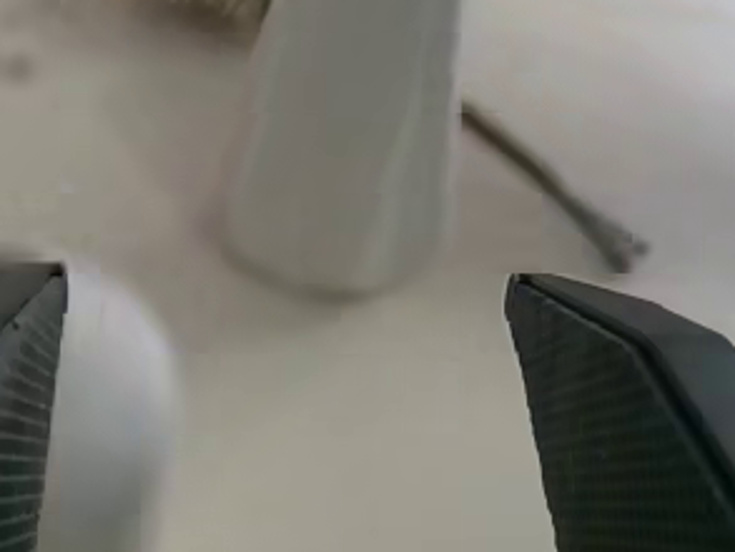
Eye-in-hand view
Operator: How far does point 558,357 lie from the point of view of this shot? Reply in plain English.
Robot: The camera sees point 558,357 at a depth of 9.7 cm.
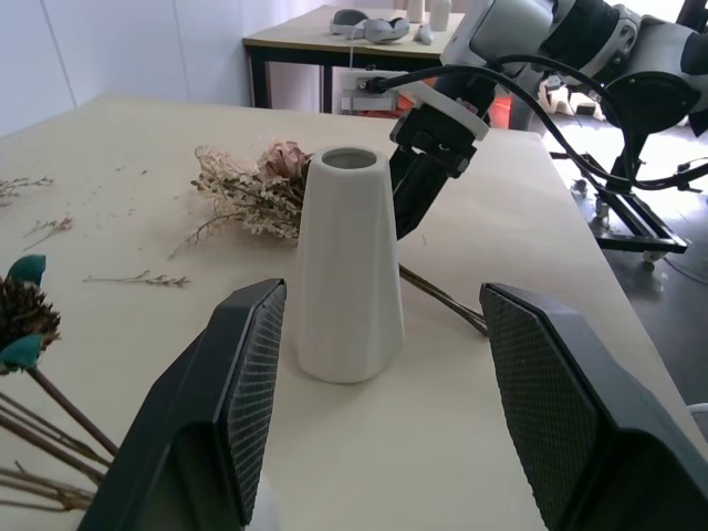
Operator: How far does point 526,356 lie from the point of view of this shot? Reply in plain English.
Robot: The camera sees point 526,356 at a depth of 8.0 cm.
